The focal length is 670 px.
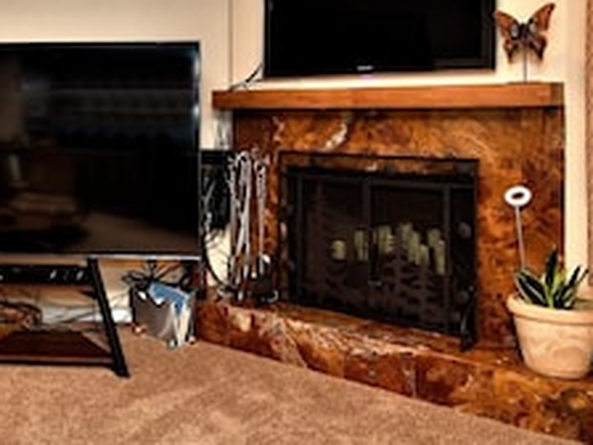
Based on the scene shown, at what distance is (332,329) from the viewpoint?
10.6ft

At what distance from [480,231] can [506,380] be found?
61 centimetres

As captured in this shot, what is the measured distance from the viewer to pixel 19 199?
3.12m

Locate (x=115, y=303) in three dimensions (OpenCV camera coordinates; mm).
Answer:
(-1073, 459, 3817)

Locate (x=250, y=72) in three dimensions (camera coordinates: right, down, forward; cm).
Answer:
(-28, -83, 362)

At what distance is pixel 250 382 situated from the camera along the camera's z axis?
3.11 m

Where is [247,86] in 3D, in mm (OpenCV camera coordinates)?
(-289, -752, 3603)

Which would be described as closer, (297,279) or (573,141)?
(573,141)

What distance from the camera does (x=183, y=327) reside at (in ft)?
11.5

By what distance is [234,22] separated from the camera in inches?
143

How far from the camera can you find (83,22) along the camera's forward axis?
11.4 feet

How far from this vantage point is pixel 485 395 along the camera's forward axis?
2.93 meters

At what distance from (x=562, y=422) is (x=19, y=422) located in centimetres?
202

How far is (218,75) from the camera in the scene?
3693mm

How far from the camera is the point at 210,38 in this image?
12.0 feet

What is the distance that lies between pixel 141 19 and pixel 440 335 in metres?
2.20

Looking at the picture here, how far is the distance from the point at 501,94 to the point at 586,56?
1.04 ft

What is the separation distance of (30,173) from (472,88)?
6.73ft

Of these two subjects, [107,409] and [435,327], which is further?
[435,327]

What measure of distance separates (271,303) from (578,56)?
1.79 meters
